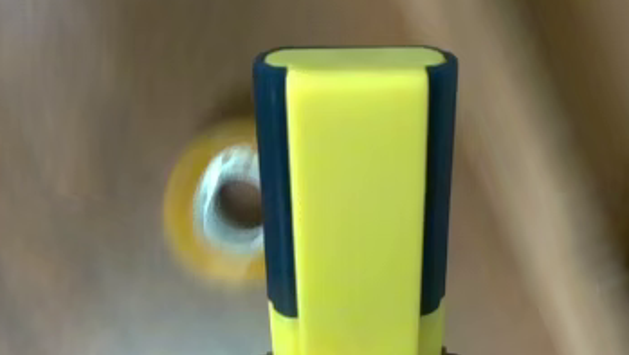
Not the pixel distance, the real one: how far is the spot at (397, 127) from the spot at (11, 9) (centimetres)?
Roughly 21.0 centimetres

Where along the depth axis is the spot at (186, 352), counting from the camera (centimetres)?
Roughly 24.4 centimetres

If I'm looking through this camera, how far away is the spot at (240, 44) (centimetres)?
Roughly 22.1 centimetres

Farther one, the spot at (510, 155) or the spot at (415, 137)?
The spot at (510, 155)

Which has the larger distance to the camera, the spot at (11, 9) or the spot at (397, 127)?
The spot at (11, 9)

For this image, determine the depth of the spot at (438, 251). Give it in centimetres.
Roughly 7.0 centimetres

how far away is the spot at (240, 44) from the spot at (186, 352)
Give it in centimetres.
Roughly 12.6 centimetres

